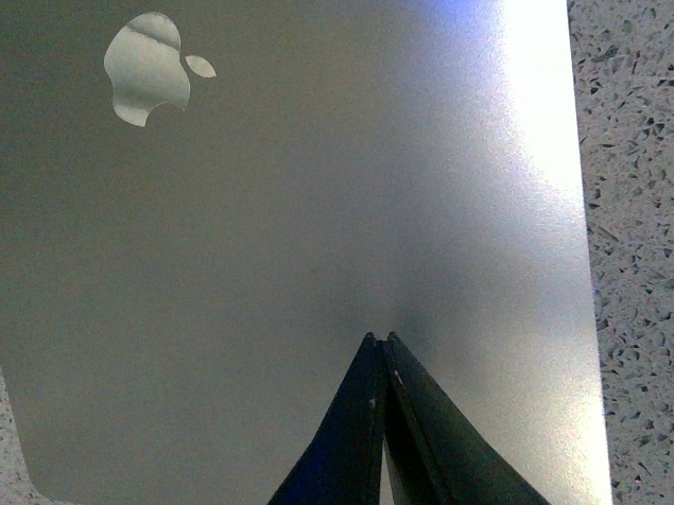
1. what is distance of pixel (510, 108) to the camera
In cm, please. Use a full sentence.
The distance from the camera to pixel (510, 108) is 9.4 centimeters.
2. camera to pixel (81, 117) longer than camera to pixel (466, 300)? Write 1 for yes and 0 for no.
1
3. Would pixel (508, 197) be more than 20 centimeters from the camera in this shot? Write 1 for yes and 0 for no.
0
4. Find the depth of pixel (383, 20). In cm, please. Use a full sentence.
From where the picture was taken, pixel (383, 20) is about 9.9 centimeters away.
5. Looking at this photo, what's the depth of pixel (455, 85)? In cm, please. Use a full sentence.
The photo places pixel (455, 85) at a depth of 9.6 centimeters.
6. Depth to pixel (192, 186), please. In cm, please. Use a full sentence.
The z-distance from the camera to pixel (192, 186) is 12.5 centimeters.
